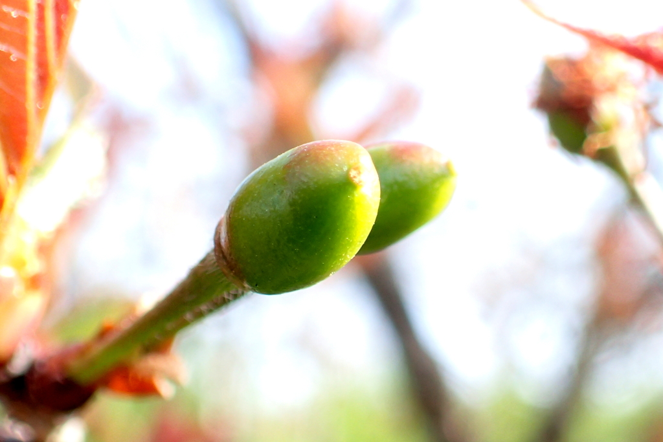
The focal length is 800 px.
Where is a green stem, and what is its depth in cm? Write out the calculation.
Position in the image: (159, 322)
Edges: (74, 379), (225, 277)
Span in the image = √((225 − 74)² + (379 − 277)²) = 182 px
Actual span ≈ 1.2 cm
Distance = focal length × actual span / span in the image = 800 × 1.2 / 182 = 5.3 cm
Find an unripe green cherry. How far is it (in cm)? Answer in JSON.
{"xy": [299, 217], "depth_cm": 4.3}
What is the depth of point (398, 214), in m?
0.051
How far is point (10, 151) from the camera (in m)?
0.055
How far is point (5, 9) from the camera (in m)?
0.051
